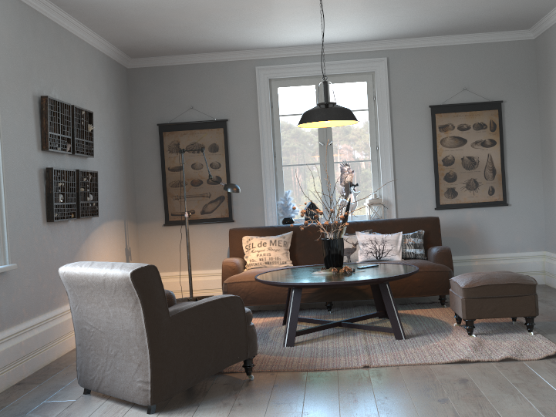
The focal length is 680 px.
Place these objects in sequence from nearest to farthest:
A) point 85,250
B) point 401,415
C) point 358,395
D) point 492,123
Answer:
point 401,415 → point 358,395 → point 85,250 → point 492,123

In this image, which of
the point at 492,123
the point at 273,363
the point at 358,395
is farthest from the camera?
the point at 492,123

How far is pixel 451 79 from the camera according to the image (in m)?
7.40

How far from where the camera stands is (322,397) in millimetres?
3723

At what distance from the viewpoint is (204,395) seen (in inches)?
154

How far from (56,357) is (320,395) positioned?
235 cm

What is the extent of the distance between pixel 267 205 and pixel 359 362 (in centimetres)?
338

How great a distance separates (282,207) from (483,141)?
2293 mm

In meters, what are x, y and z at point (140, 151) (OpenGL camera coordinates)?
(-1.53, 0.64, -7.66)

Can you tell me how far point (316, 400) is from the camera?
3674 mm

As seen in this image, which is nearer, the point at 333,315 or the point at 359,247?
the point at 333,315

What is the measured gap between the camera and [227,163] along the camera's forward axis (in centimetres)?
755

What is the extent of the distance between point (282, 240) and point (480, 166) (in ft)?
7.70

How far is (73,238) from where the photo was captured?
5759 mm

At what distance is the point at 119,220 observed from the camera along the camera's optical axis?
7021 mm

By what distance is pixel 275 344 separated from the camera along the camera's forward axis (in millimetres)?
5076

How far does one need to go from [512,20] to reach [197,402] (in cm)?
507

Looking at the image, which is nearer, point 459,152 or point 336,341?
point 336,341

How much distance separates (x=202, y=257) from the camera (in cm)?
763

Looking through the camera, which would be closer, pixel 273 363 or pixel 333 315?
pixel 273 363

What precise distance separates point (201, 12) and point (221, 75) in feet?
5.51

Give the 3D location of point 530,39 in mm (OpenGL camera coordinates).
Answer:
(2729, 1822, -7330)

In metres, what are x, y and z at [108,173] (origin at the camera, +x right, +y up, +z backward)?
(-1.67, 0.34, -6.77)
